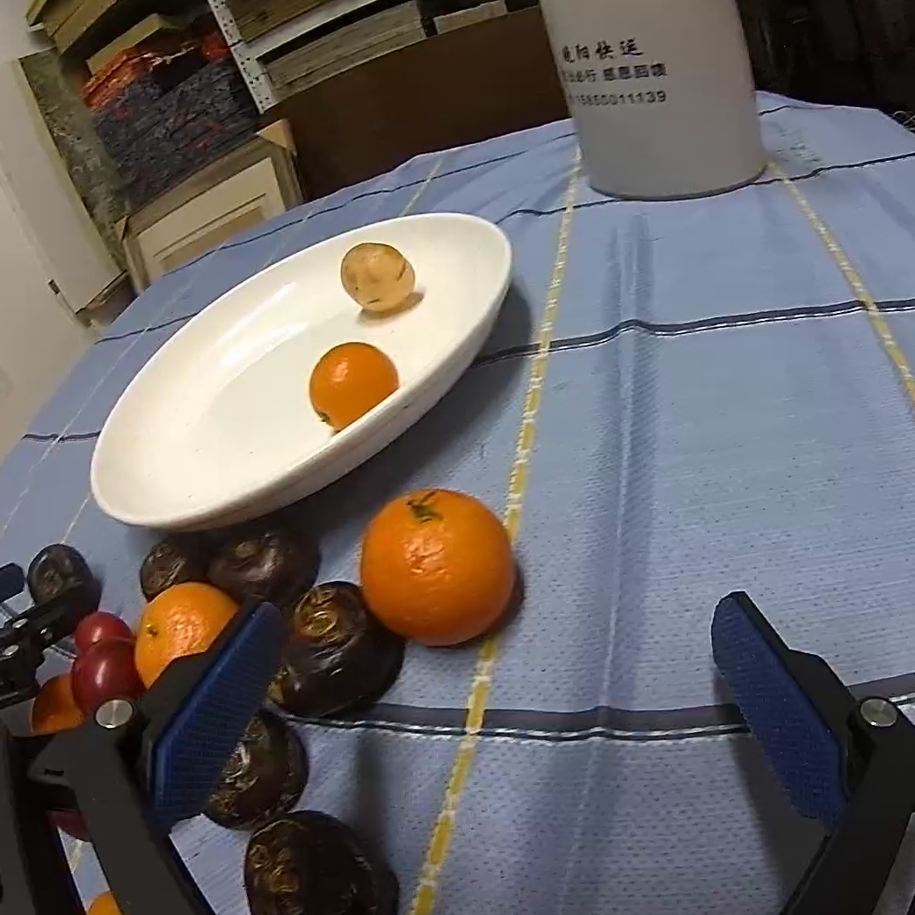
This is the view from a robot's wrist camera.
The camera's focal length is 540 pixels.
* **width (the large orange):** 4.4 centimetres
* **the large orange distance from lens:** 13.7 centimetres
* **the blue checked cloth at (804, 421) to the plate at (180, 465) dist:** 29.6 centimetres
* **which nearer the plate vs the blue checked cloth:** The blue checked cloth
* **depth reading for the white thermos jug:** 23.9 centimetres
